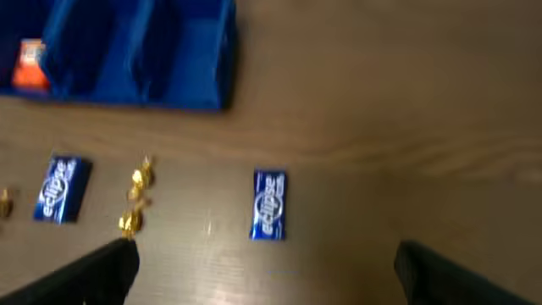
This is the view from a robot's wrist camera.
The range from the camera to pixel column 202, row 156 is 13.6 inches.
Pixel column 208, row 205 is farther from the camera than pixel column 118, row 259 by 9.6 inches.
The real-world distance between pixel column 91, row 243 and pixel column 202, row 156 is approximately 6.3 inches.
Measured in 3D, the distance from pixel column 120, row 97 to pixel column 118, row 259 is 12.5 inches.
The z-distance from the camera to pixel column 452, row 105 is 14.2 inches.
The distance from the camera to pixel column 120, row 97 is 13.7 inches.
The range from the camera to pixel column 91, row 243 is 12.5 inches.
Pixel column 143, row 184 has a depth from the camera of 13.1 inches.
